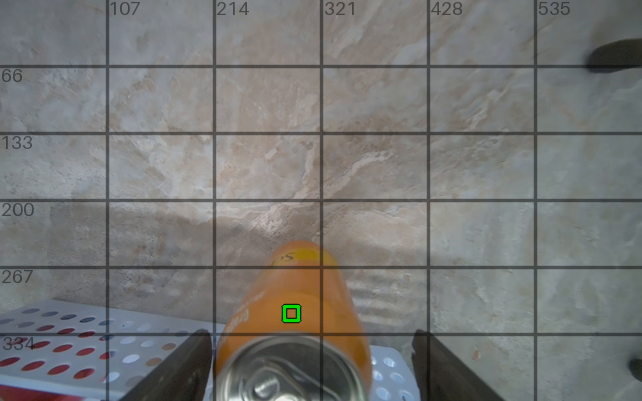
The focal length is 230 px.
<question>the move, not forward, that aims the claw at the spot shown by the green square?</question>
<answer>Left by 0.8 centimetres, up by 1.9 centimetres</answer>
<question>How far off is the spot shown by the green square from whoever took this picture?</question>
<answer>8.3 centimetres</answer>
